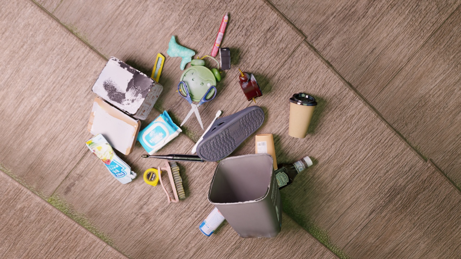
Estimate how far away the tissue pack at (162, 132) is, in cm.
109.4
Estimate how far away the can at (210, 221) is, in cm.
117.3
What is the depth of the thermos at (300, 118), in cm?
112.1
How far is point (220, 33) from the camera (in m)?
1.07
